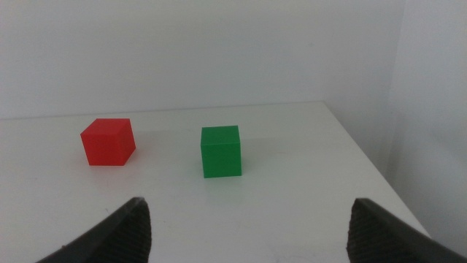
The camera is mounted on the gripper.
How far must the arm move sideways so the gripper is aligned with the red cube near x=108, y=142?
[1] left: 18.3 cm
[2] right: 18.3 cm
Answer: 1
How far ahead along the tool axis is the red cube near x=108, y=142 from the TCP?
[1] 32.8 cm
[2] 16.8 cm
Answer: 1
